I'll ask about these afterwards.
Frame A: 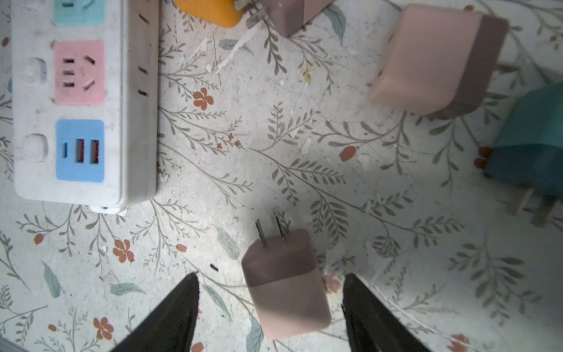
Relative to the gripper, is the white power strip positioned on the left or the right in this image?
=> left
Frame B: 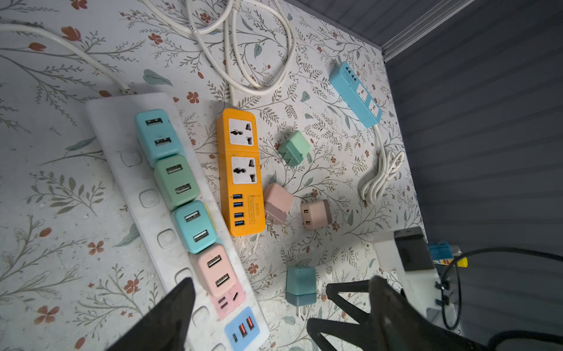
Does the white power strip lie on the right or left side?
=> left
